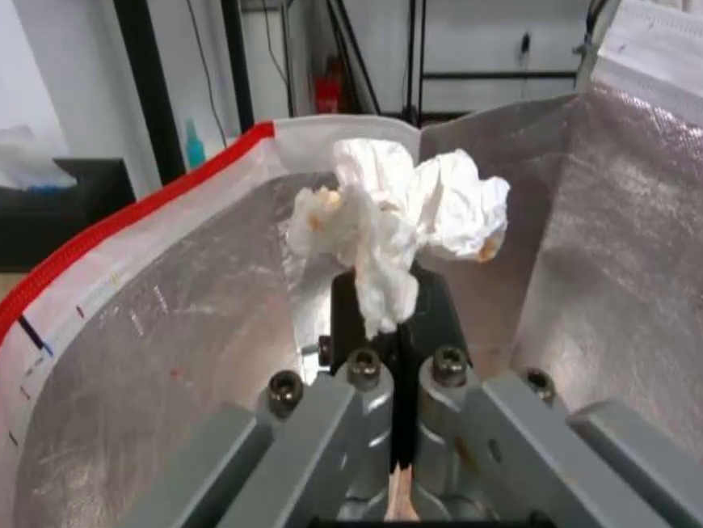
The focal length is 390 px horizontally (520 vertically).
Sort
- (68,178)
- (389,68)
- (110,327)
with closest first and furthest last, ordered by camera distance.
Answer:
1. (110,327)
2. (68,178)
3. (389,68)

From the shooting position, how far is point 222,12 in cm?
115.7

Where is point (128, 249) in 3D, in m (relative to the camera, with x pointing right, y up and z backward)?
(-0.110, 0.005, -0.192)

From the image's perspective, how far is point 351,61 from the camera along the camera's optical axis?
2.593 metres

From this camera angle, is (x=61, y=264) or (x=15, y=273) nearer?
(x=61, y=264)

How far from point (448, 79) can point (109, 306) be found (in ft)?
9.126

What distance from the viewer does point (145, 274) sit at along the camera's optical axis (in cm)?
20.2

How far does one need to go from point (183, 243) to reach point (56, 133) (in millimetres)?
622

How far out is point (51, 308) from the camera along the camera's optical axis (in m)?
0.174

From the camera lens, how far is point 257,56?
1.635m

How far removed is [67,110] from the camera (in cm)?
65.9

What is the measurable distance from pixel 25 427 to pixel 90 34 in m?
0.724

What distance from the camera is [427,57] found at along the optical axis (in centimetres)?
262.1

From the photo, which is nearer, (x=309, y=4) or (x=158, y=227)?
(x=158, y=227)

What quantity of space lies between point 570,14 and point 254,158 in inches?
113.57

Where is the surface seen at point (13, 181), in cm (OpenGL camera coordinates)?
(-50.9, 9.3, -57.7)

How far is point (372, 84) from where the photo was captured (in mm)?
2729

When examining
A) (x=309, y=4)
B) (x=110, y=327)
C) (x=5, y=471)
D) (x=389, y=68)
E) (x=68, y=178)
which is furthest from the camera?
(x=389, y=68)

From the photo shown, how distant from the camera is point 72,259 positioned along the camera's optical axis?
0.576 ft

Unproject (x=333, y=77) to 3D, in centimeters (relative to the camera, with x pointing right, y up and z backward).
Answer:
(-12.2, 92.3, -257.7)

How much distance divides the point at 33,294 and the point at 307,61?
7.164ft

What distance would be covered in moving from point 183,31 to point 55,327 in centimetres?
102.0
